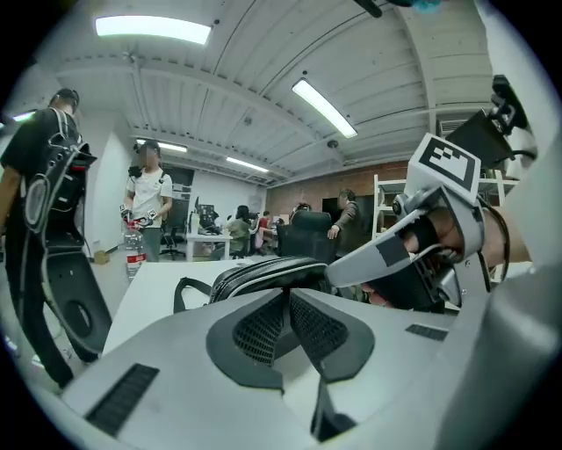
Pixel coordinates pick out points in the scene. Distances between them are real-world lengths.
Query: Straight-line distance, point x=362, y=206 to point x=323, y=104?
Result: 201cm
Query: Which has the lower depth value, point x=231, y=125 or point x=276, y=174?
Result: point x=231, y=125
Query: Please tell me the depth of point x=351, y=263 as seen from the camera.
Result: 11cm
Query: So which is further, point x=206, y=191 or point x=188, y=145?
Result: point x=206, y=191
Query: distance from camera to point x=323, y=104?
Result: 123cm
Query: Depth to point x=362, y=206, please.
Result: 250cm
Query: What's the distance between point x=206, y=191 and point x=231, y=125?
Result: 262cm
